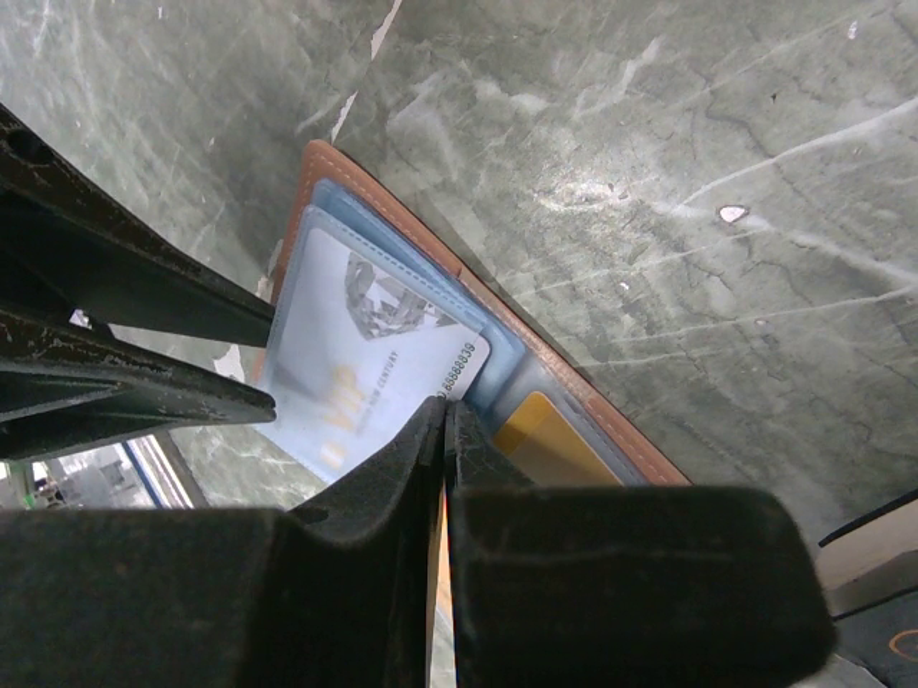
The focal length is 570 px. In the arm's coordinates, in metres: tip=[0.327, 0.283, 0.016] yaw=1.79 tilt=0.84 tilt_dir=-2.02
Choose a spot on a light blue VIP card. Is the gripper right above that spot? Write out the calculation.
Light blue VIP card: pixel (330, 197)
Going straight down, the gripper lands at: (471, 396)
Gap right in the image ≈ -0.043 m
Gap up in the image ≈ 0.050 m
Image right, in the arm's axes = (cos(yaw), sin(yaw)) = (cos(1.79), sin(1.79)) = (-0.217, 0.976)
Image up, in the arm's axes = (-sin(yaw), cos(yaw)) = (-0.976, -0.217)
Move = gap right × image right + gap up × image up = -0.043 × (-0.217, 0.976) + 0.050 × (-0.976, -0.217) = (-0.039, -0.053) m
Target = tip + move = (0.327, 0.283) + (-0.039, -0.053) = (0.288, 0.230) m
Distance to move = √((-0.039)² + (-0.053)²) = 0.066 m
Lined up (within 0.02 m)? 0.066 ≥ 0.02, so no
